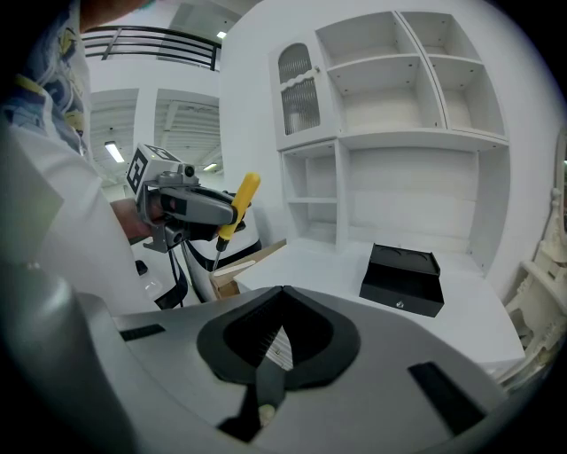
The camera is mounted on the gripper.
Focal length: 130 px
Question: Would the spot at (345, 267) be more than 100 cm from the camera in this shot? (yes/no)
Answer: No

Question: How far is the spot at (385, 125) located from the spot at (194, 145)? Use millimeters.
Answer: About 4070 mm

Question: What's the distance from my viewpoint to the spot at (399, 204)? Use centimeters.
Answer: About 54.4 cm

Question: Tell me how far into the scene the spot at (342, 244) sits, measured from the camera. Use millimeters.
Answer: About 595 mm

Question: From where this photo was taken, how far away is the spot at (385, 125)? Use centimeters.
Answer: About 46.5 cm

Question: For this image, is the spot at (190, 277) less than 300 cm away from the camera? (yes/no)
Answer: Yes

